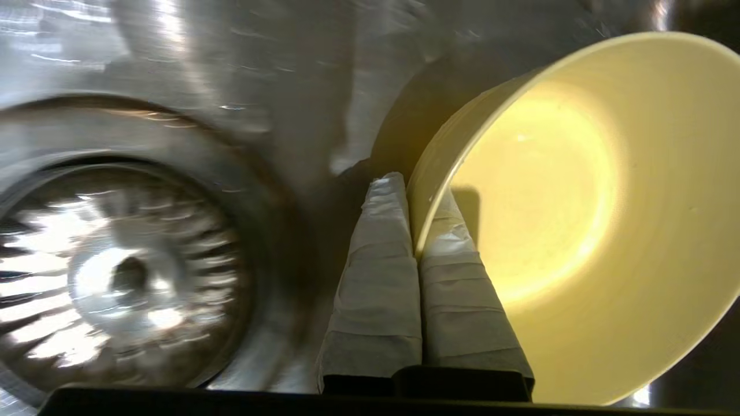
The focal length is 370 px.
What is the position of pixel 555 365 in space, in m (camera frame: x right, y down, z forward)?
(0.082, 0.069, 0.163)

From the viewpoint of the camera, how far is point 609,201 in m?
0.18

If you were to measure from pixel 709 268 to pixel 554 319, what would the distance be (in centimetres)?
6.4

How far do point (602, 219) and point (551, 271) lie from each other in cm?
3.5

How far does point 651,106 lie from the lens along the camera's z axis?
14.6 cm

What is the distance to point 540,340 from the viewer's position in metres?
0.17

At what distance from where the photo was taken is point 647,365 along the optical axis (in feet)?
0.49

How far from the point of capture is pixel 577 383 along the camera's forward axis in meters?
0.15

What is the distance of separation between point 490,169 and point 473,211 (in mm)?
21

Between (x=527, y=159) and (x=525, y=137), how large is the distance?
0.033 feet

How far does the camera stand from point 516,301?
7.28 inches

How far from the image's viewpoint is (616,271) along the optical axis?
0.563 ft

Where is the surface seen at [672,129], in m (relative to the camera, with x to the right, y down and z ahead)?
(0.122, -0.033, 0.149)

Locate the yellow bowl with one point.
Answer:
(554, 213)

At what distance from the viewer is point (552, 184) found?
176mm
